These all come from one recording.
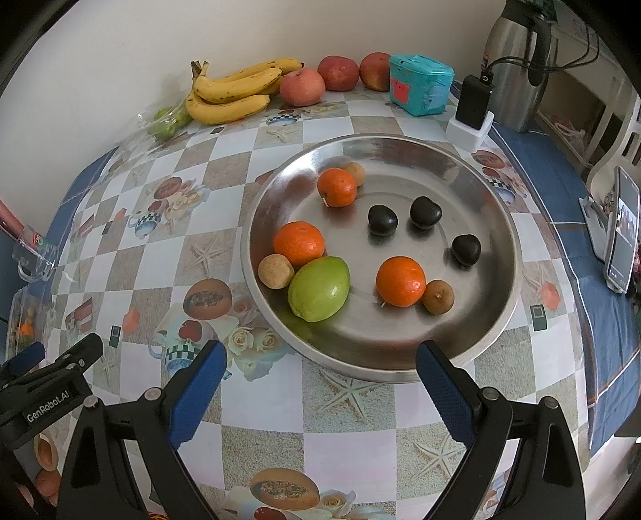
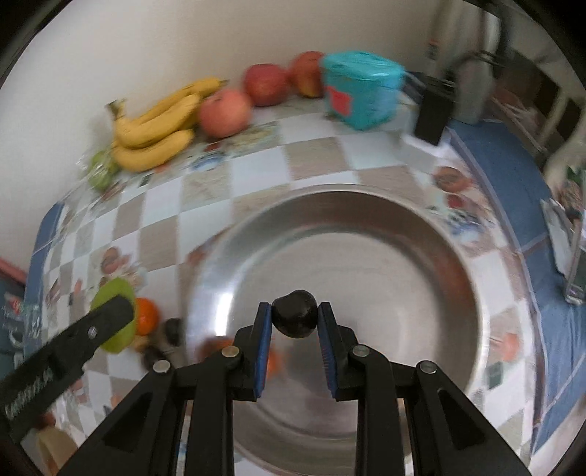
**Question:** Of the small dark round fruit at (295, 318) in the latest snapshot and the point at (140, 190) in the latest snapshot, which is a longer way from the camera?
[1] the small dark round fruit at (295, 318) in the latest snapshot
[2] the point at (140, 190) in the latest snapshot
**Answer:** [2] the point at (140, 190) in the latest snapshot

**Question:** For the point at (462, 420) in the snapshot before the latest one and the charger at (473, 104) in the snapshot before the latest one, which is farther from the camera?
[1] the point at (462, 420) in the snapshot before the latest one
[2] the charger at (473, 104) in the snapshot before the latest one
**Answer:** [2] the charger at (473, 104) in the snapshot before the latest one

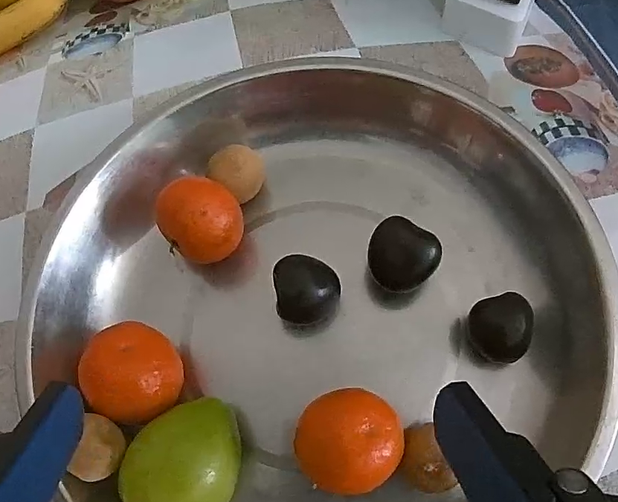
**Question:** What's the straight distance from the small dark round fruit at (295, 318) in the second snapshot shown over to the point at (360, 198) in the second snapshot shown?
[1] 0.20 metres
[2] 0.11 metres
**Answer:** [2] 0.11 metres

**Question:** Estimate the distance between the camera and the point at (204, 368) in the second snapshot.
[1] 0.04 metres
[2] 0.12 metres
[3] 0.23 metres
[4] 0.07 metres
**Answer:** [4] 0.07 metres

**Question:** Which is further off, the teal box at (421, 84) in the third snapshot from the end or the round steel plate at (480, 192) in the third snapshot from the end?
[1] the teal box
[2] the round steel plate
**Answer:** [1] the teal box

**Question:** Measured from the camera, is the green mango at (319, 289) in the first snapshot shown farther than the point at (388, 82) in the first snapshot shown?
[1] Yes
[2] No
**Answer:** [2] No

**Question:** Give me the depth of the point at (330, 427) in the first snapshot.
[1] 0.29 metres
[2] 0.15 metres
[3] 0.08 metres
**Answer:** [2] 0.15 metres

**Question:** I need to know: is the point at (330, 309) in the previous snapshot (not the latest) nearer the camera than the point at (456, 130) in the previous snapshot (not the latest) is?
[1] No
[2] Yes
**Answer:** [2] Yes

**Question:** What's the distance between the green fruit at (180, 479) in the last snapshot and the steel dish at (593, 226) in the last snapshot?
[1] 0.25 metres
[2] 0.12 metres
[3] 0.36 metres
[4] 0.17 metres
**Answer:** [4] 0.17 metres

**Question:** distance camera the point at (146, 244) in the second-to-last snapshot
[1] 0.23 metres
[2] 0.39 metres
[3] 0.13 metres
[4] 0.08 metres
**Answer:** [1] 0.23 metres

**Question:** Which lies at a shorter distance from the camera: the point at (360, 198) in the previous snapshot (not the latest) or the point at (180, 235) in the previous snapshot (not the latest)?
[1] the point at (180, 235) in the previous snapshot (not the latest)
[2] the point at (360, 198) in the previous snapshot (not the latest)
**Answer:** [2] the point at (360, 198) in the previous snapshot (not the latest)

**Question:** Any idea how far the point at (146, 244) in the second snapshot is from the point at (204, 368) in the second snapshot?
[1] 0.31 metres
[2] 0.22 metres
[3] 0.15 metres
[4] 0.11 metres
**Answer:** [2] 0.22 metres

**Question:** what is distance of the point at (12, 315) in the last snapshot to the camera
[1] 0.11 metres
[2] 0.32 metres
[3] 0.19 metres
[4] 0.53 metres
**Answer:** [3] 0.19 metres

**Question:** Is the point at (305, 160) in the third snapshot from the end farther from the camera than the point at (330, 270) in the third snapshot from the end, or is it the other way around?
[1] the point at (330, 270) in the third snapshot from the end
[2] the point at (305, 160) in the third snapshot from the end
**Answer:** [2] the point at (305, 160) in the third snapshot from the end

